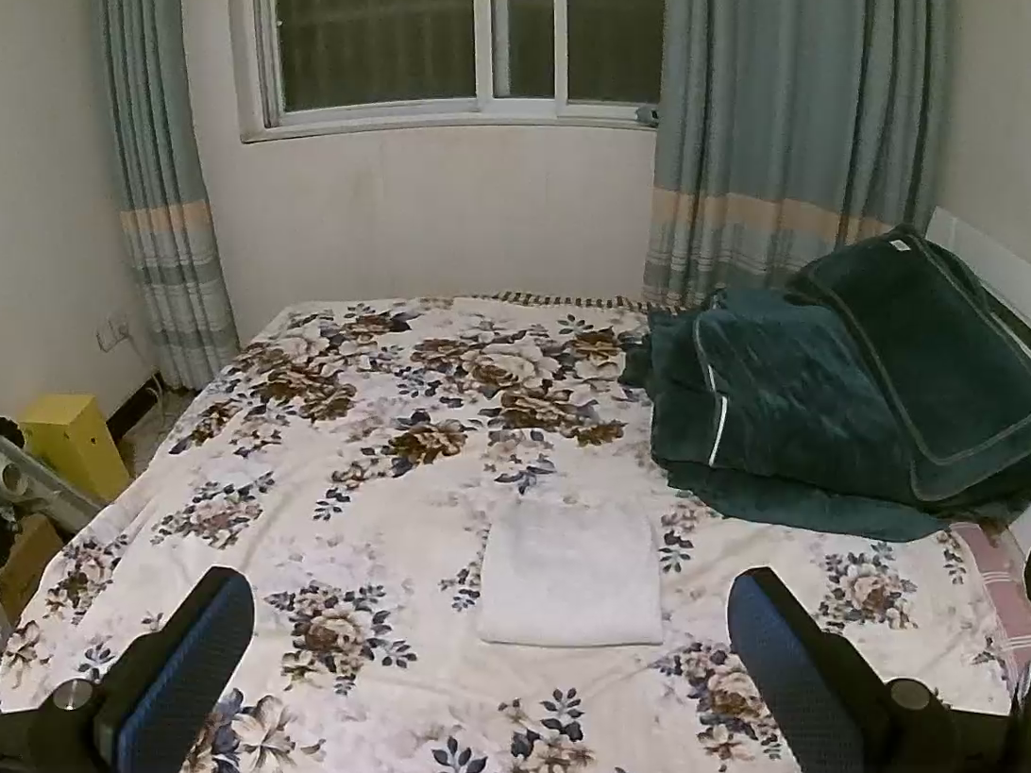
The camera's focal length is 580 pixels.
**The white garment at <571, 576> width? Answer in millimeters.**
265 mm

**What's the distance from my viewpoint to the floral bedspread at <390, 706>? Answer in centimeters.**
65.0 cm

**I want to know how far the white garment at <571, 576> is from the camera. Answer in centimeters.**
79.8 cm

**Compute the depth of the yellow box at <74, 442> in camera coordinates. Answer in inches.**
56.6 in

